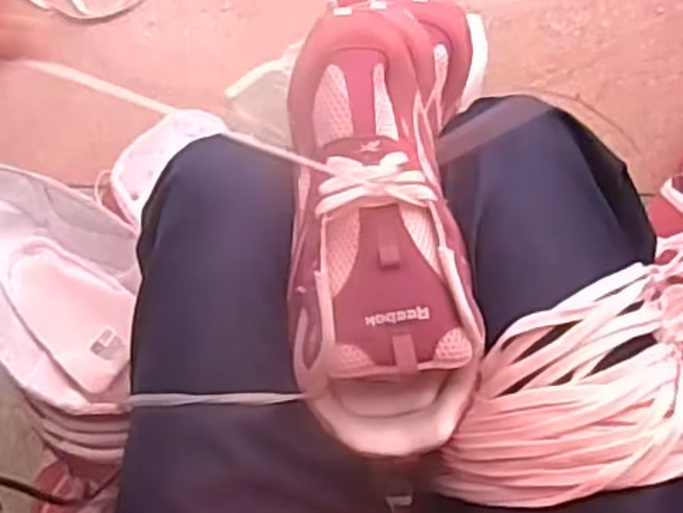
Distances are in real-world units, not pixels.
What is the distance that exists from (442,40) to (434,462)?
27.1 cm

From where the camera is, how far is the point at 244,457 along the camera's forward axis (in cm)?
47.5

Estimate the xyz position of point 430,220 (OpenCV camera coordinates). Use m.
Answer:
(0.049, -0.021, 0.468)

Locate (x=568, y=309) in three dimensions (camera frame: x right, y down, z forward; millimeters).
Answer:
(125, 28, 475)

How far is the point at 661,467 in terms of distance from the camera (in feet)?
1.500

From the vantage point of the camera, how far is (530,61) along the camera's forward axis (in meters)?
0.961

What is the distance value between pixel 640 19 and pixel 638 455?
0.661 m

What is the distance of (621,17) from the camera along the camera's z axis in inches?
37.95

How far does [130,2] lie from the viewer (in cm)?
98.6

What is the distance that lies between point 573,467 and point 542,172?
6.65 inches

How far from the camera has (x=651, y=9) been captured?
96.5 centimetres

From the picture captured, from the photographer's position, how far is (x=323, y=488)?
1.611 feet

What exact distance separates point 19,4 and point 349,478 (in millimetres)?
793

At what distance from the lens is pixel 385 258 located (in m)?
0.456

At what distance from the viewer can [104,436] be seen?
0.621 metres

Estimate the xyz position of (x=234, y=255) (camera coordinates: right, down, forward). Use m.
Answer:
(-0.063, -0.002, 0.487)
